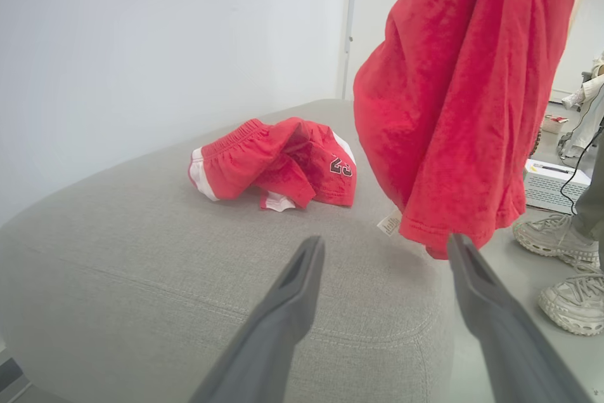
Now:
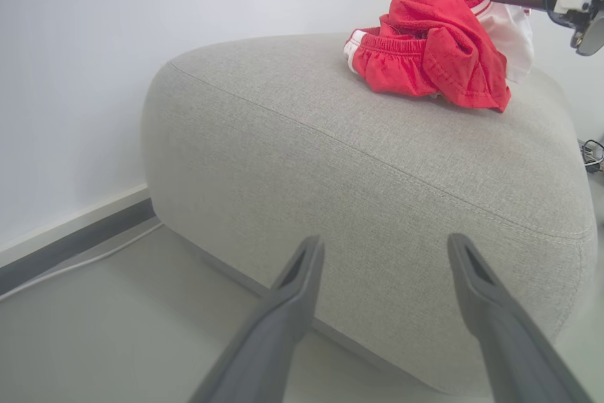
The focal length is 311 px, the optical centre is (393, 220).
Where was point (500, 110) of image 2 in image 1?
[347, 205]
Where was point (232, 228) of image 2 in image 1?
[96, 387]
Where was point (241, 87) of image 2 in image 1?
[70, 252]
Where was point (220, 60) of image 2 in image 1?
[51, 222]
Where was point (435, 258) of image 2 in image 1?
[285, 389]
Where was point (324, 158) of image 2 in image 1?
[159, 313]
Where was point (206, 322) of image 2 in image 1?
out of view
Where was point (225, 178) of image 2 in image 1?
[73, 344]
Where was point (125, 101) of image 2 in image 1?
out of view
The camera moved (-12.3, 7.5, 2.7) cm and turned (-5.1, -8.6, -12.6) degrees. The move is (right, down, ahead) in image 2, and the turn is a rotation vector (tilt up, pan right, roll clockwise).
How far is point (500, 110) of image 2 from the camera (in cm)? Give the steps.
Match in image 1: (347, 205)
Lens distortion: small
Without the rotation = (347, 205) rotated by (5.1, 8.6, 12.6) degrees = (401, 173)
Parallax in x = 401 - 500 = -99 px
Pixels from centre = 401 - 393 = 8 px
Depth = (focal length · move right - pixels from centre · move ahead) / parallax = (311 · (-12.3) - 8 · 2.7) / (-99) = (-3825.3 - 21.6) / (-99) = -3846.9 / (-99) = 38.9 cm
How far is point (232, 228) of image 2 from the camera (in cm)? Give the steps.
Match in image 1: (96, 387)
Lens distortion: too large to triangulate
Estimated depth ≈ 36.1 cm
